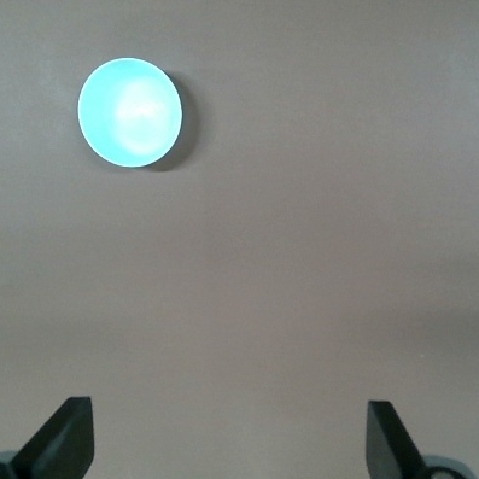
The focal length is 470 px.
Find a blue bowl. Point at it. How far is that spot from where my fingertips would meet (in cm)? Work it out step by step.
Where the fingertips would meet: at (234, 410), depth ≈ 16.4 cm
Blue bowl: at (129, 111), depth ≈ 56.5 cm
Ahead = object depth - fingertip depth = 56.5 - 16.4 = 40.1 cm
Right of the fingertips ≈ -15.3 cm
Down from the fingertips ≈ -21.7 cm
Distance = sqrt(ahead^2 + right^2 + down^2) = sqrt(40.1^2 + (-15.3)^2 + (-21.7)^2) = 48.1 cm
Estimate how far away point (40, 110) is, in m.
0.577
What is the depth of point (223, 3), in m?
0.542
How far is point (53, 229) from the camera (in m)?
0.603
